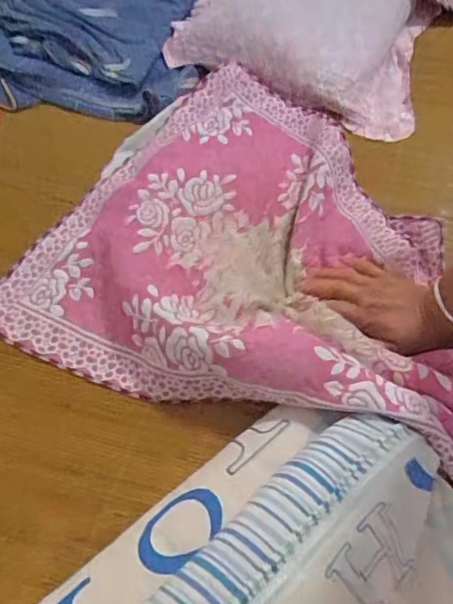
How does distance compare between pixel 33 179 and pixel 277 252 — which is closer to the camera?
pixel 277 252

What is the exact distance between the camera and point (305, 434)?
1.563 ft

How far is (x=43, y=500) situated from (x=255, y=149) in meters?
0.453

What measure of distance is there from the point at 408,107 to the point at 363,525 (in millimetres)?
556

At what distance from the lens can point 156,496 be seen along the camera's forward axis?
500 millimetres

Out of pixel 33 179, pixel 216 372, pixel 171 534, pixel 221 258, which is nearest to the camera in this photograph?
pixel 171 534

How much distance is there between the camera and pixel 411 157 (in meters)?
0.678

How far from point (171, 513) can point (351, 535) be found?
0.149 metres

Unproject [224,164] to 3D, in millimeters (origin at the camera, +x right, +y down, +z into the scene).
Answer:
(2, -170, 685)

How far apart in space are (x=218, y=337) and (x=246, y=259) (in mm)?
131

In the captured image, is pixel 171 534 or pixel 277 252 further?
pixel 277 252

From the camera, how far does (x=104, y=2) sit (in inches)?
31.89

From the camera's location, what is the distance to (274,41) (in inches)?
27.63

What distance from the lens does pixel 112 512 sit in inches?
19.49

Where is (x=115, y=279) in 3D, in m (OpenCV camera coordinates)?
(-0.105, -0.022, 0.564)

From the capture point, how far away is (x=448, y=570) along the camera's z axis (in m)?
0.388

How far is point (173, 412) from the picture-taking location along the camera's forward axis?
1.750 ft

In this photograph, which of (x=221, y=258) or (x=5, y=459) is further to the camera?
(x=221, y=258)

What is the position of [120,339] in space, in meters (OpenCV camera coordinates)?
(-0.099, 0.037, 0.562)

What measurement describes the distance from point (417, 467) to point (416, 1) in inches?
27.64

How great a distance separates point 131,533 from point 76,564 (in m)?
0.055

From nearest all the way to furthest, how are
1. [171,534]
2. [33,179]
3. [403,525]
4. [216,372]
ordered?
[403,525]
[171,534]
[216,372]
[33,179]

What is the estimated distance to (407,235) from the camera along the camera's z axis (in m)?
0.597
